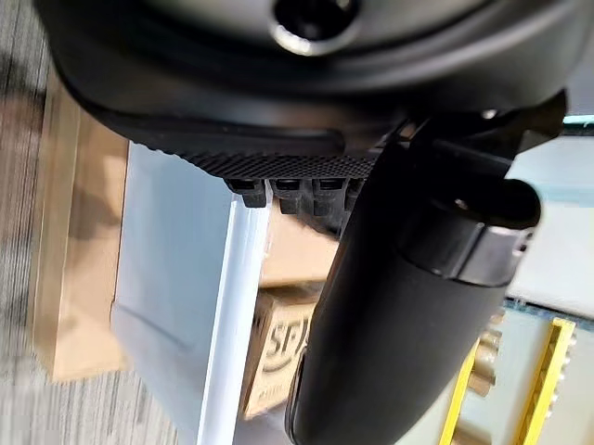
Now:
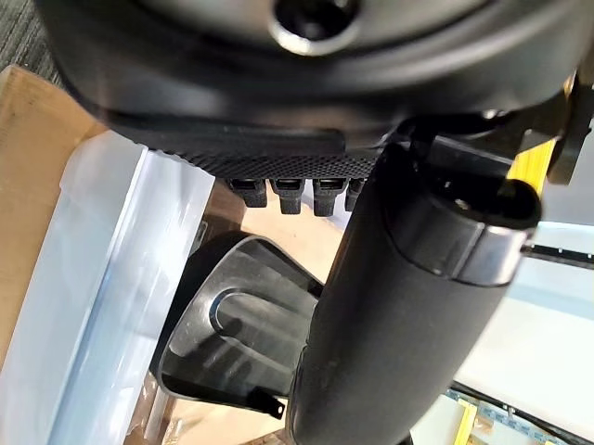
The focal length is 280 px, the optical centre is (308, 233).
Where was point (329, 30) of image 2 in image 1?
on the gripper
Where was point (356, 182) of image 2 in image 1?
on the gripper
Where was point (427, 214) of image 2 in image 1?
on the gripper
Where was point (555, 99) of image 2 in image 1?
on the gripper
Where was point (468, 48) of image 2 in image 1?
on the gripper
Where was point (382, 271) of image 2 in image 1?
on the gripper
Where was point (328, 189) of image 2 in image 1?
on the gripper
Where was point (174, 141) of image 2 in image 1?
on the gripper
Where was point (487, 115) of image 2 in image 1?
on the gripper
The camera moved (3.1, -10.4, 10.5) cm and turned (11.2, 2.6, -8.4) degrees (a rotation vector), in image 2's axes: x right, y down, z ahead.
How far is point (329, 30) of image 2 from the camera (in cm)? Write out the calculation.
Same point in image 1: it moves with the camera, so can't triangulate
Depth by eye ≈ 4.1 cm
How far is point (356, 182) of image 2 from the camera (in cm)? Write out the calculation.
Same point in image 1: it moves with the camera, so can't triangulate
Depth by eye ≈ 12.6 cm
